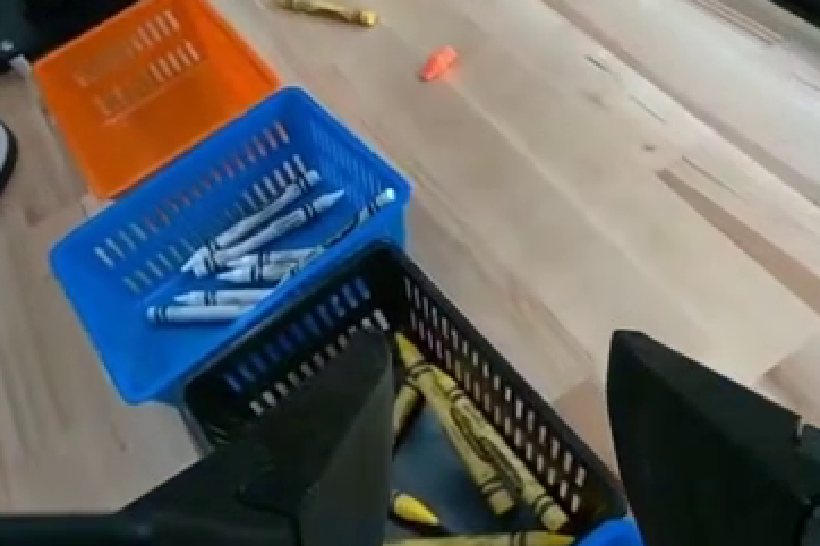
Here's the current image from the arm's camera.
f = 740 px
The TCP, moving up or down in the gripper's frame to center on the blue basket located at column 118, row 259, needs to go 9 cm down.
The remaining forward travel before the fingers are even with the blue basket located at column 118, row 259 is 26 cm.
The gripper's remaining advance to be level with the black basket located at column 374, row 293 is 21 cm.
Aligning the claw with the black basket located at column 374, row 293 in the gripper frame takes 4 cm left and 9 cm down.
